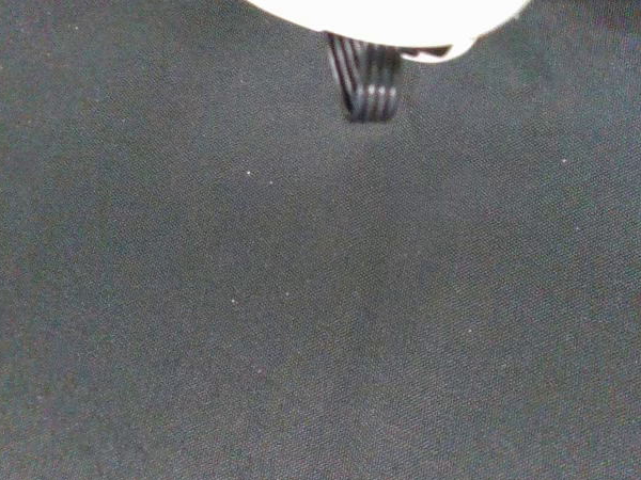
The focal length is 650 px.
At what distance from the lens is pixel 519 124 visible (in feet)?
0.64

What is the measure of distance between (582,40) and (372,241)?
89 mm

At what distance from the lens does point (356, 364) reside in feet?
0.60

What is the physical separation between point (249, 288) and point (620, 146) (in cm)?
11.5

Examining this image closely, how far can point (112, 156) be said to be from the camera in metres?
0.20

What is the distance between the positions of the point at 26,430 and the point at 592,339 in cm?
15.9

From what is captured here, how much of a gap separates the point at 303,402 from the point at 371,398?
19 mm

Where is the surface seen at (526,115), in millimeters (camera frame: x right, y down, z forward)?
(61, -37, 195)

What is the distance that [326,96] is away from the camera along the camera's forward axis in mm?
199

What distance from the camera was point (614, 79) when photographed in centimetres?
19.5

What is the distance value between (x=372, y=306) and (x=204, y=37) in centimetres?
9.8

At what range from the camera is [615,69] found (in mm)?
196

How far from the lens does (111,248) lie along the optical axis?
19.2 cm

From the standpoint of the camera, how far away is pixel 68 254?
0.632 ft

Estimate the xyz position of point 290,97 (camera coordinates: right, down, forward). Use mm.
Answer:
(-9, -44, 199)

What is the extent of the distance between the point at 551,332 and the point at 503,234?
0.03 metres

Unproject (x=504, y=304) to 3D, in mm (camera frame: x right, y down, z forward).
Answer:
(52, 18, 184)

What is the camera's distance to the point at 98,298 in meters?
0.19
